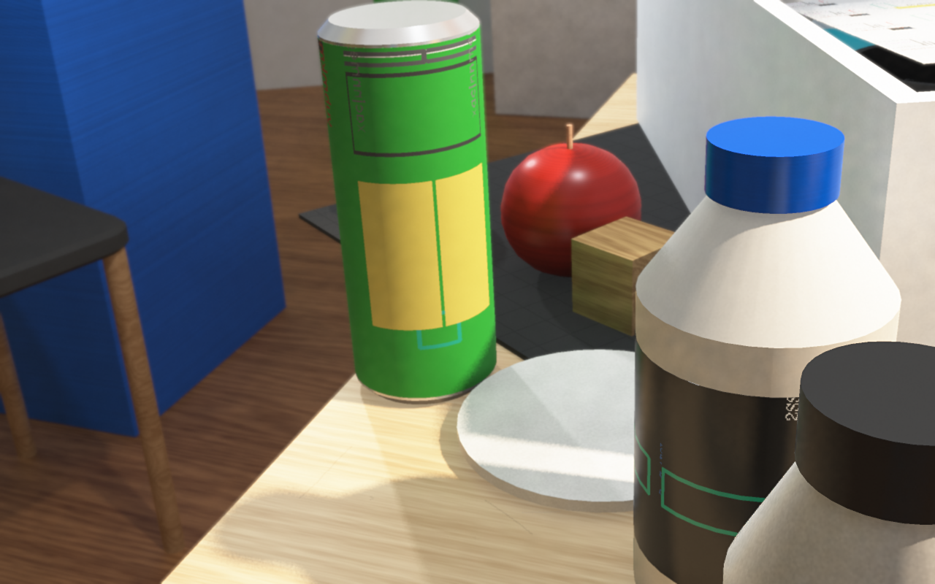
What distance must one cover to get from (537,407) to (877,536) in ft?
0.734

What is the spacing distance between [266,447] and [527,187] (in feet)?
4.275

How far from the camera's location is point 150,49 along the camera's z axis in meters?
1.663

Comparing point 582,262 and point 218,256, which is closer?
point 582,262

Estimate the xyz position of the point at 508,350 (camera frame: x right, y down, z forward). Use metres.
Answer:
(0.016, 0.023, 0.431)

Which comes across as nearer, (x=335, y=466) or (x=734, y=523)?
(x=734, y=523)

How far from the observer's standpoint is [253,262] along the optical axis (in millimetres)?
2001

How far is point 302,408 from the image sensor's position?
5.863 ft

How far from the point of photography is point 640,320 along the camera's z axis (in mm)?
265

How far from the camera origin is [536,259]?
1.529 feet

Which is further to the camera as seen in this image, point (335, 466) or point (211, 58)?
point (211, 58)

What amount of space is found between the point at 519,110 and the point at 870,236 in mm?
2958

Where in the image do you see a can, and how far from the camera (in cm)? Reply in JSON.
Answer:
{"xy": [412, 196], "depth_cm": 36.0}

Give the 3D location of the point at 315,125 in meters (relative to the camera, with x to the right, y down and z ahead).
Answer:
(-0.444, -0.489, 3.255)

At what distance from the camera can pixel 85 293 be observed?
1.637 m

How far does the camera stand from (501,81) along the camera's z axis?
3.199 m

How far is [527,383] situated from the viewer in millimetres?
394

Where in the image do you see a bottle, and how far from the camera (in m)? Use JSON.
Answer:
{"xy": [741, 337], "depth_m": 0.241}

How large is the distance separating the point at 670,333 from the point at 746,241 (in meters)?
0.027
